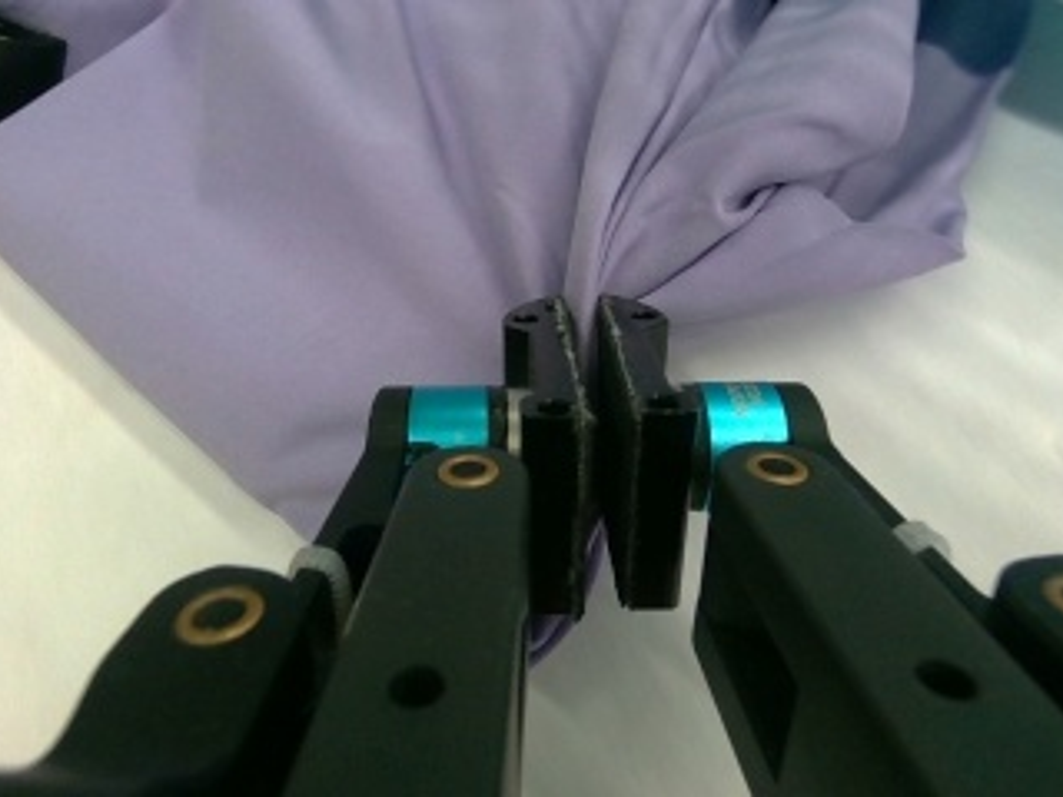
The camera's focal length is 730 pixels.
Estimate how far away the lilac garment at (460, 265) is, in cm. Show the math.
Actual size ≈ 16.8 cm
Opposite edges: (14, 265), (931, 265)
Apparent size = 931 − 14 = 917 px
Distance from the camera = focal length × actual size ÷ apparent size = 730 × 16.8 ÷ 917 = 13.4 cm
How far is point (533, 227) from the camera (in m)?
0.115
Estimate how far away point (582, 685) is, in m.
0.101
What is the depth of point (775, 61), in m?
0.116
